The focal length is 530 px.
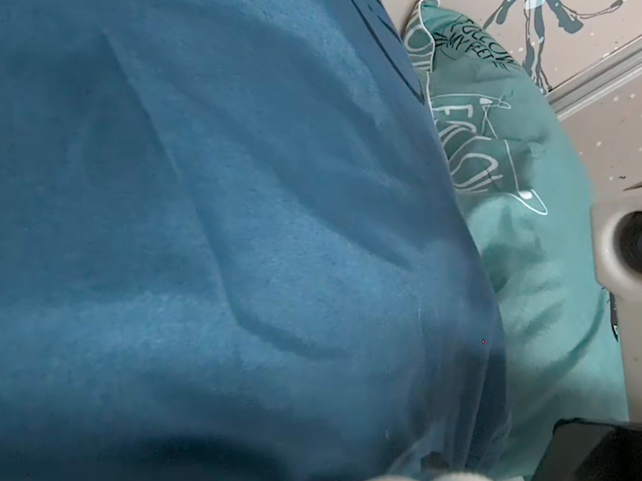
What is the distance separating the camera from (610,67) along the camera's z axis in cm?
79.4

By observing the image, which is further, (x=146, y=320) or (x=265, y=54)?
(x=265, y=54)

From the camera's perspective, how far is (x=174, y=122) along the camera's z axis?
12.7cm

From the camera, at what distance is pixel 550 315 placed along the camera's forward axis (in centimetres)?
38.2

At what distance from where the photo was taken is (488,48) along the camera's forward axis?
2.148 ft

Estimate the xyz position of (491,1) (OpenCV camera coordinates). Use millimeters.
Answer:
(234, -312, 693)

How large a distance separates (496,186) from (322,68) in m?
0.302

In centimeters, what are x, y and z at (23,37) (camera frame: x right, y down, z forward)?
(-5.2, -3.6, 11.9)

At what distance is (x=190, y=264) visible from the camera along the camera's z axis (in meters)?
0.115

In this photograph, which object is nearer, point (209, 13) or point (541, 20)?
point (209, 13)

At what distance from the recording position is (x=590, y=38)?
29.82 inches

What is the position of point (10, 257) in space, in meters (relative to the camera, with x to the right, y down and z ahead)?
(-0.045, 0.002, 0.102)

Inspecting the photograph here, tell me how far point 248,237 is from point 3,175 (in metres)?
0.042

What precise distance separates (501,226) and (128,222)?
33.6cm

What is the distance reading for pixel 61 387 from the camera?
0.101 meters

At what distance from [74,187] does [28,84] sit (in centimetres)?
2.1

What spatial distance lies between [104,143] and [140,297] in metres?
0.030

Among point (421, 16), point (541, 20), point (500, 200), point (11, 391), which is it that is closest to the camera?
point (11, 391)

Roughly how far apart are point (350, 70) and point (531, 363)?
0.266 m

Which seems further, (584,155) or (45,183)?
(584,155)

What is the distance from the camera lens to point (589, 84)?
82.1cm

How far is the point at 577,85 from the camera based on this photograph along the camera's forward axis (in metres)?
0.832

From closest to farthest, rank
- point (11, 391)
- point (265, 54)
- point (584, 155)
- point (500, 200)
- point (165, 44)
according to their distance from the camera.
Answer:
point (11, 391)
point (165, 44)
point (265, 54)
point (500, 200)
point (584, 155)
